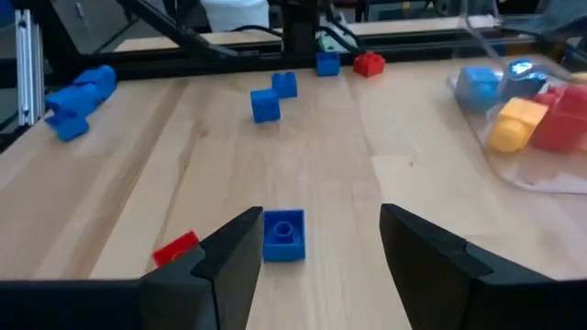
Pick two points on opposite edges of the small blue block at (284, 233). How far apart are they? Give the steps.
Real span ≈ 3.7 cm
Endpoints: (284, 210), (284, 261)
Span in the image = 261 − 210 = 51 px
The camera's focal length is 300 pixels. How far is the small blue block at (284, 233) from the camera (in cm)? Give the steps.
Distance = focal length × real span / span in the image = 300 × 3.7 / 51 = 21.8 cm
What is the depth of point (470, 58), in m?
0.451
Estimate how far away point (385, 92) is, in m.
0.395
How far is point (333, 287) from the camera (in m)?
0.206
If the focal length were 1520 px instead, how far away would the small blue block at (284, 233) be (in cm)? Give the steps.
Distance = focal length × real span / span in the image = 1520 × 3.7 / 51 = 110.3 cm
